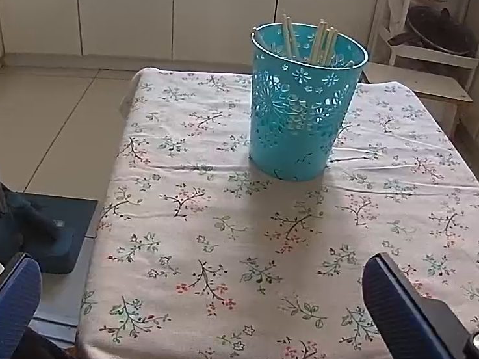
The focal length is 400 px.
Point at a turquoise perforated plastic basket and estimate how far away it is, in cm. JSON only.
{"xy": [301, 101], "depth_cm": 40.8}
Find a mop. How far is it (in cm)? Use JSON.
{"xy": [45, 227], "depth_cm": 82.0}
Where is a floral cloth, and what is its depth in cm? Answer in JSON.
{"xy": [225, 278], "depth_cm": 36.0}
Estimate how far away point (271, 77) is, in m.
0.412
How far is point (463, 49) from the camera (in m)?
1.144
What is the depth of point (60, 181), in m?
1.095
